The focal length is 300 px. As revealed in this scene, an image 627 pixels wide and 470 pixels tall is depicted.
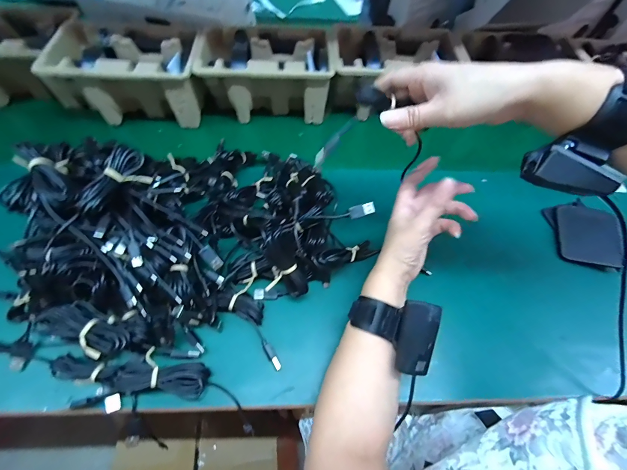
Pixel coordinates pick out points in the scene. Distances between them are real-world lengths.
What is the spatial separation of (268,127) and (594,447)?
1.880 ft

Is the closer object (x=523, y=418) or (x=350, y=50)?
(x=523, y=418)

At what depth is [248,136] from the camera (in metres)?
0.558

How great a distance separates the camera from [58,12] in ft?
1.778

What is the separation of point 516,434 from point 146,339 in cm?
35.1

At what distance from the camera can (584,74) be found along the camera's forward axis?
22.2 cm

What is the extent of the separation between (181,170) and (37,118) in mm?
388

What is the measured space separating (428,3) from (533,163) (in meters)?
0.472

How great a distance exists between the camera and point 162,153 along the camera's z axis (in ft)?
1.749

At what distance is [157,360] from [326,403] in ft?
0.614

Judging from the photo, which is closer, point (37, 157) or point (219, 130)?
point (37, 157)

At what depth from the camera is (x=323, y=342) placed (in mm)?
374

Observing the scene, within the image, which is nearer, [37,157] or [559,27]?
[37,157]

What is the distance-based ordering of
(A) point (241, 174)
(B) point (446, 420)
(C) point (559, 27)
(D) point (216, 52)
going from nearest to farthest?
1. (B) point (446, 420)
2. (A) point (241, 174)
3. (D) point (216, 52)
4. (C) point (559, 27)

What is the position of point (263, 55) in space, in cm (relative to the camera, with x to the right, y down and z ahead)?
(-9.0, -32.1, 53.3)

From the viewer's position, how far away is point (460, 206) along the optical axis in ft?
1.101

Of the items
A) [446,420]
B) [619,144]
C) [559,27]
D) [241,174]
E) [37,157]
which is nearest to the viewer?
[619,144]

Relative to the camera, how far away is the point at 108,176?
0.322 m

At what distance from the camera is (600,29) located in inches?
24.87

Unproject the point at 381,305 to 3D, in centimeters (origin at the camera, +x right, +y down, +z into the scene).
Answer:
(7.1, 7.4, 31.2)

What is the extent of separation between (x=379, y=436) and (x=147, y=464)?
708 mm

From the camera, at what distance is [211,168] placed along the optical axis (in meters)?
0.483

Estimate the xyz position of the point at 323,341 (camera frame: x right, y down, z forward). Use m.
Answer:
(0.012, 0.134, 0.374)
